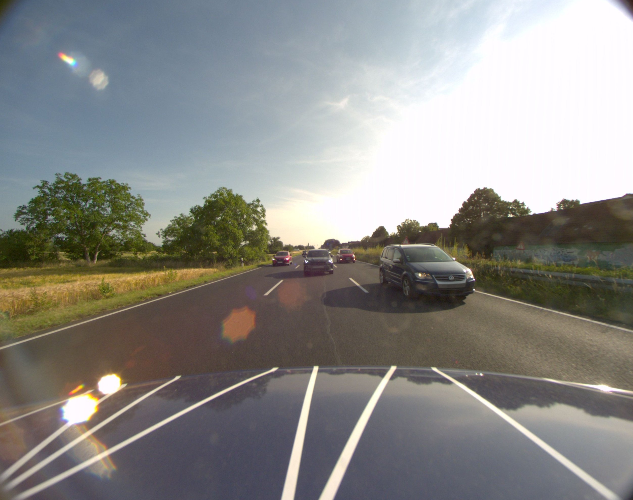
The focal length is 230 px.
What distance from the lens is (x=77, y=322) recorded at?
5.81 meters

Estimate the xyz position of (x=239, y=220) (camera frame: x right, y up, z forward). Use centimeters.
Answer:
(-1038, 396, 3089)

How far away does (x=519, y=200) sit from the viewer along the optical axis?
3587 cm

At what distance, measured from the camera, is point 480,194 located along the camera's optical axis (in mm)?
35866

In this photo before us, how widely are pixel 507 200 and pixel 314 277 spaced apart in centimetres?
3669

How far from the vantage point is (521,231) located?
30.7m

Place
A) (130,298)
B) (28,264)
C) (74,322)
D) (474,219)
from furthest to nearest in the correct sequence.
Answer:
(474,219)
(28,264)
(130,298)
(74,322)

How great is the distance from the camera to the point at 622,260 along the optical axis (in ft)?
64.1

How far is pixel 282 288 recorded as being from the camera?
9.94 m

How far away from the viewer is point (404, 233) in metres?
64.5

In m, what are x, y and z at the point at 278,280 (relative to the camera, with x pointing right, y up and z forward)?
(-2.16, -1.70, 12.81)

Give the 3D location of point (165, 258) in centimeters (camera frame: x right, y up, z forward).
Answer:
(-1819, -100, 2758)

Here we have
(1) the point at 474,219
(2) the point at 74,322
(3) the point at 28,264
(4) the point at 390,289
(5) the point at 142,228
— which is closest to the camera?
(2) the point at 74,322

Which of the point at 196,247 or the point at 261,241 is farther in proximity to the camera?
the point at 261,241

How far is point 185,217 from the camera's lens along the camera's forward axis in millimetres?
35307

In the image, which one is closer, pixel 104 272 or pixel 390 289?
pixel 390 289

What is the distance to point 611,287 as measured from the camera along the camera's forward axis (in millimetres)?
5253

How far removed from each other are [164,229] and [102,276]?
971 inches

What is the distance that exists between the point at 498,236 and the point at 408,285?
35.2 metres

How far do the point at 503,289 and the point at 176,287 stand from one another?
14.0 metres

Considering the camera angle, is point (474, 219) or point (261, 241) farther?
point (474, 219)

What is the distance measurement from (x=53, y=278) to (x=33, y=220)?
42.9ft

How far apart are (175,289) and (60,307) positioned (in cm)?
351
